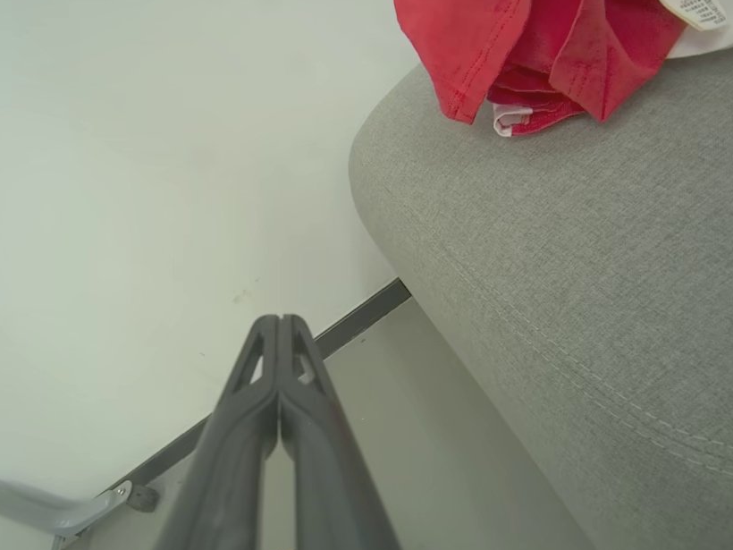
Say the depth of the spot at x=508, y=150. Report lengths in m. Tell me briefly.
It's roughly 0.313 m from the lens.
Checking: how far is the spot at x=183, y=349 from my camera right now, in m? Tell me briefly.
That's 0.722 m.
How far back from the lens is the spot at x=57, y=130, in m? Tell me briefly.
Maybe 0.503 m.
